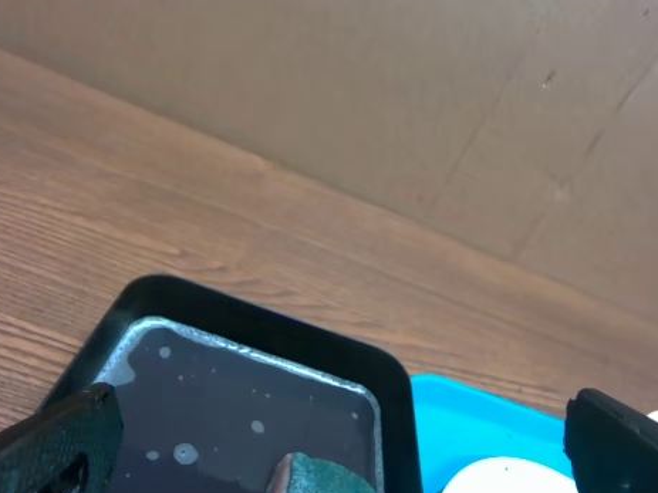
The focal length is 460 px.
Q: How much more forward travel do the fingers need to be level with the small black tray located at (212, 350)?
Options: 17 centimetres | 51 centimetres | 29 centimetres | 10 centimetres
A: 17 centimetres
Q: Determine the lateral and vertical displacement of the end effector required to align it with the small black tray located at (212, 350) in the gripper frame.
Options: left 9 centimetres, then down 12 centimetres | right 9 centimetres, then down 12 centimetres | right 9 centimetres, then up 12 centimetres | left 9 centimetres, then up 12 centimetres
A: left 9 centimetres, then down 12 centimetres
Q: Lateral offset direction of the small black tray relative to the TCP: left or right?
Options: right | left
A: left
